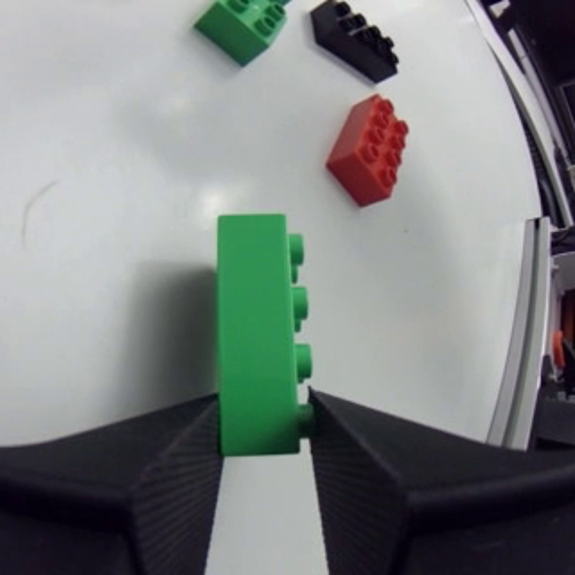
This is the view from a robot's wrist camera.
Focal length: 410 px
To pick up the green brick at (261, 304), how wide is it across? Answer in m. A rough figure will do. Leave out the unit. 0.02
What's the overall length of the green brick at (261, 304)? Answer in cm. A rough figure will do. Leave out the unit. 7
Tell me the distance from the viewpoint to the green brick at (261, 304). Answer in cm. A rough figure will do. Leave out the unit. 11
